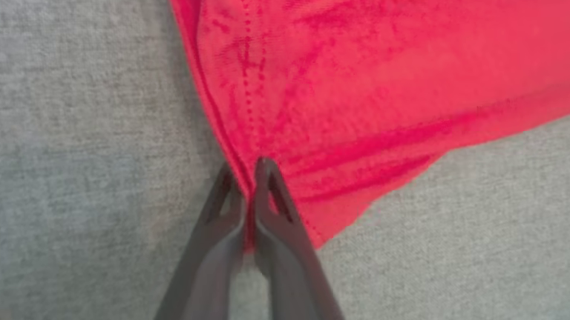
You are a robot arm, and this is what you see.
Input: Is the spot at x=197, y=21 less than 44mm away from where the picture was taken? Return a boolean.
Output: false
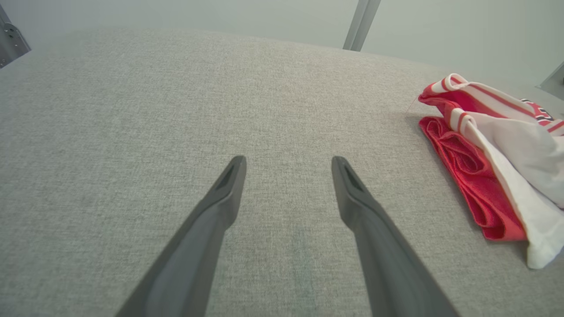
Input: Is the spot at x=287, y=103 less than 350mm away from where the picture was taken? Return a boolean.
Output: true
